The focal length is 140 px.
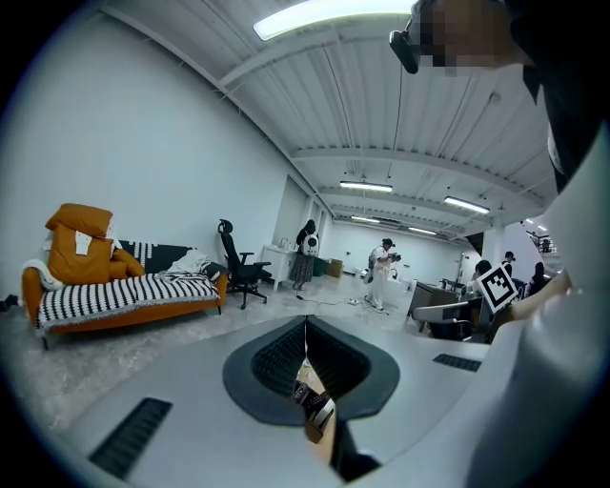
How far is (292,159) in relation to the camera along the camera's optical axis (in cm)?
273.3

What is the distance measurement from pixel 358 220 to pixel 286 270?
4022 millimetres

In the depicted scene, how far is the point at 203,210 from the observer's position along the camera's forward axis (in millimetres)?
1591

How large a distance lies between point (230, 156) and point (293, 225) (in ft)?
8.129

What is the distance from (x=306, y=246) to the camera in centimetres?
283.9

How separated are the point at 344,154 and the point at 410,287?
228.07 inches

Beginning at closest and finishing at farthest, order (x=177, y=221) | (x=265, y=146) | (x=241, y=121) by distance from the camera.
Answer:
(x=177, y=221) < (x=241, y=121) < (x=265, y=146)

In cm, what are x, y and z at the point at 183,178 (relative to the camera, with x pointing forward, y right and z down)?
(126.1, -134.8, -75.9)

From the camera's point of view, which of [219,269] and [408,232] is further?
[408,232]

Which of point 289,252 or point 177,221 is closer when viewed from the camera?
point 177,221

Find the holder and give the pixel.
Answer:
[313,408]

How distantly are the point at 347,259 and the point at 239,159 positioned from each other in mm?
5065

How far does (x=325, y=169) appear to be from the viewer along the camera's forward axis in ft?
10.610

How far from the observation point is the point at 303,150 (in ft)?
8.572

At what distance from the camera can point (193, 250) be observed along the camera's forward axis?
1.491 meters

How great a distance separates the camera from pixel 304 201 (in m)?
4.329

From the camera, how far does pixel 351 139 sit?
6.682ft

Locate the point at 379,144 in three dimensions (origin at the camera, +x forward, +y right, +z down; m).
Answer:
(1.942, 1.270, -1.692)
